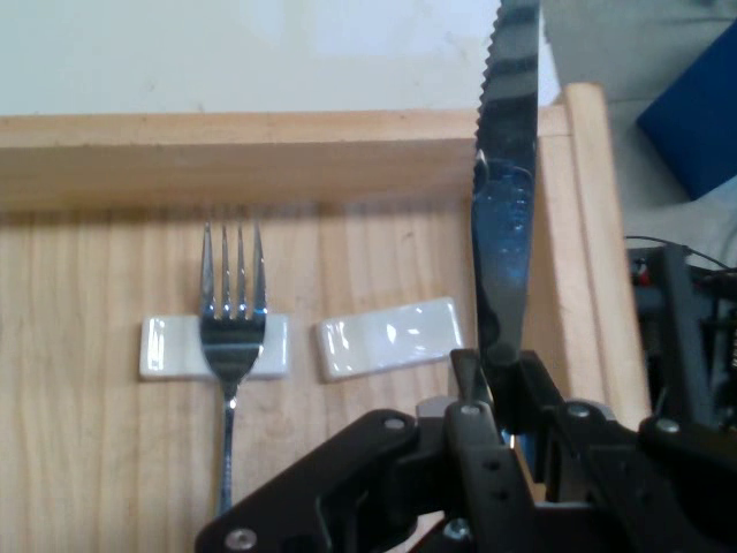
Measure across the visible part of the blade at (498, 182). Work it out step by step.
Real size ≈ 1.5 cm
Opposite edges: (474, 181), (535, 184)
Size in pixels = √((535 - 474)² + (184 - 181)²) = 61 px
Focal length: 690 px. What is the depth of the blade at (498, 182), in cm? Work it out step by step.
Distance = focal length · real size / size in pixels = 690 · 1.5 / 61 = 17.0 cm
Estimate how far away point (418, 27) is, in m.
0.45
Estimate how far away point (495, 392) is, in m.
0.17
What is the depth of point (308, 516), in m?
0.11
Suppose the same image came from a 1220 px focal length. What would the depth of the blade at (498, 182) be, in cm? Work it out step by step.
Distance = focal length · real size / size in pixels = 1220 · 1.5 / 61 = 30.0 cm
